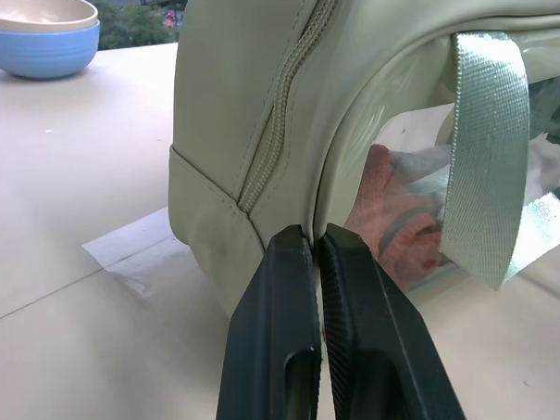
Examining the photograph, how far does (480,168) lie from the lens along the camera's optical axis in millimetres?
106

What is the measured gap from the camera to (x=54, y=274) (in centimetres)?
19.7

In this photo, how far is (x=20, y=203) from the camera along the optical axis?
0.246 m

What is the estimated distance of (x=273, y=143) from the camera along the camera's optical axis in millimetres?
107

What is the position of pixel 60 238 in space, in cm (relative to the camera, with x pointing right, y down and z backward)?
(-13.5, 1.8, -22.0)

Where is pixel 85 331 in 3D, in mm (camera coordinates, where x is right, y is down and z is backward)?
(-93, 58, -171)

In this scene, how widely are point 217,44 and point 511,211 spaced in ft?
0.360

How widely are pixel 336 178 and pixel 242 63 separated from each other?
0.053 meters

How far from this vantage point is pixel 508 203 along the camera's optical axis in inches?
4.36

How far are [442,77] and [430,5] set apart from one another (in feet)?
0.063

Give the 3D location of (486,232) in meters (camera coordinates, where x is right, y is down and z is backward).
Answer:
(0.065, 0.007, -0.114)

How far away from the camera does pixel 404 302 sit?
0.067 meters

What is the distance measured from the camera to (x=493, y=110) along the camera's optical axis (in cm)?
9.8

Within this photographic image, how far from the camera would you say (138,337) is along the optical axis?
0.171 meters

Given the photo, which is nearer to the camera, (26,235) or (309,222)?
(309,222)

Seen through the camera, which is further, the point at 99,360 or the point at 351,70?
the point at 99,360

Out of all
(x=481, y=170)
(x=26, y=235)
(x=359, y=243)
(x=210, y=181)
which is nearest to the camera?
(x=359, y=243)

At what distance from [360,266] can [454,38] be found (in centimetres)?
6.4

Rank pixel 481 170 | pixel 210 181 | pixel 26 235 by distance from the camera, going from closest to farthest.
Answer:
pixel 481 170 → pixel 210 181 → pixel 26 235

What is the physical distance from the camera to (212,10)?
0.396 feet

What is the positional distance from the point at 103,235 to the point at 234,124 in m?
0.146

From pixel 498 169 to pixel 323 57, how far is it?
2.39 inches

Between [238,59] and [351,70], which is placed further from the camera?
[238,59]
